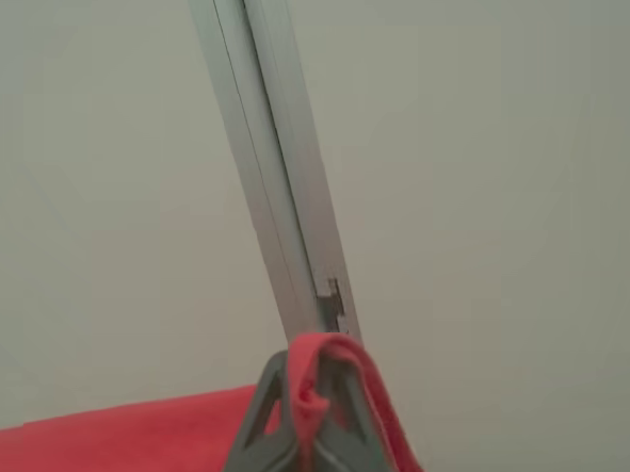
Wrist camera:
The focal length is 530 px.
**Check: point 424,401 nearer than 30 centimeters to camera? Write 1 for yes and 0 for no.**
0

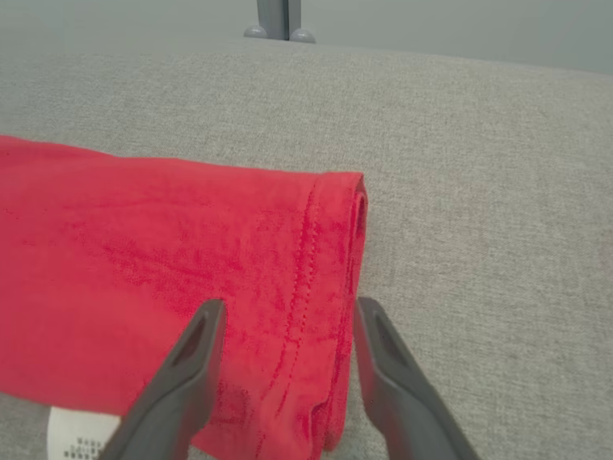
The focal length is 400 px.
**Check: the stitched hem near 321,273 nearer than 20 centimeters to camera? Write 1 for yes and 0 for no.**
1

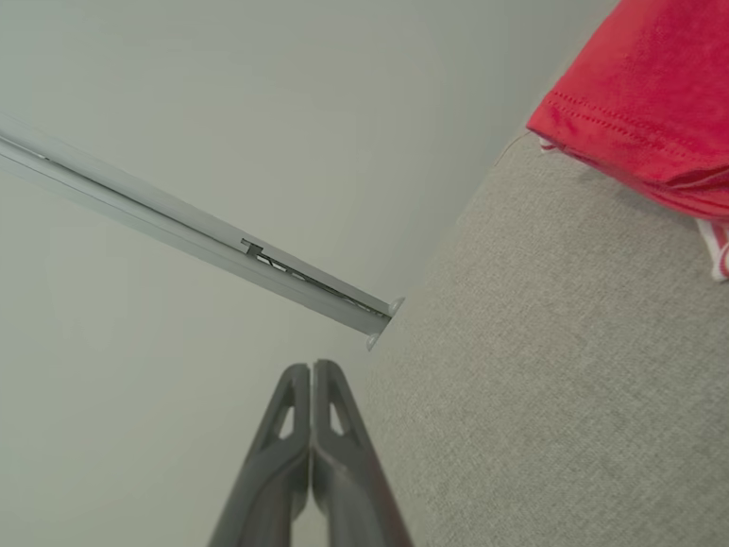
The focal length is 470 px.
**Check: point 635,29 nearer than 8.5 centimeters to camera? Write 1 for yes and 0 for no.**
0

